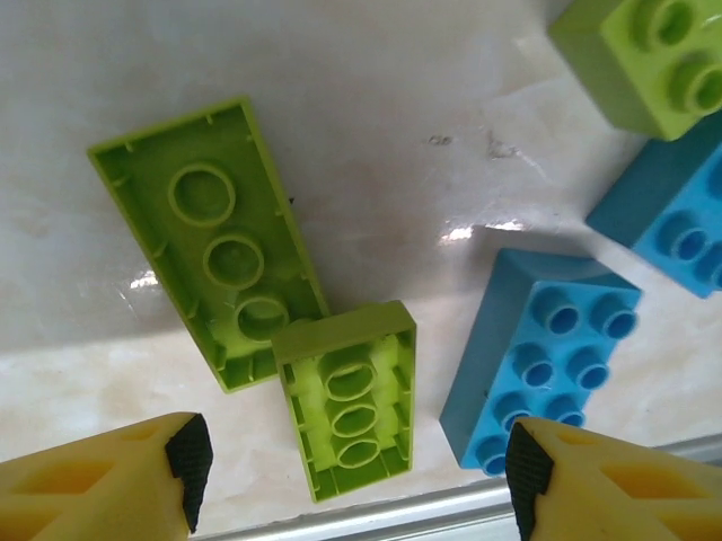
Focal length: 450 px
> If the photo were rotated 90 degrees clockwise, which would be further left: the longer lime lego located at [208, 241] or the lime green lego located at [350, 399]?
The lime green lego
> To give the blue lego located at [542, 361] more sideways clearance from the lime green lego located at [350, 399], which way should the blue lego located at [542, 361] be slid in the image, left or right?
Right
> If this photo were flipped horizontally, left to right, would the longer lime lego located at [208, 241] be on the right or left side of the metal rail located at [394, 513]?
Right
> Splitting the image with a vertical line between the lime green lego located at [350, 399] and the longer lime lego located at [208, 241], is the longer lime lego located at [208, 241] in the right or left part?
Left
> If the blue lego located at [542, 361] had been mistakenly moved to exactly where the metal rail located at [394, 513] is, which way would it need to go back in the image, right or left?
Right
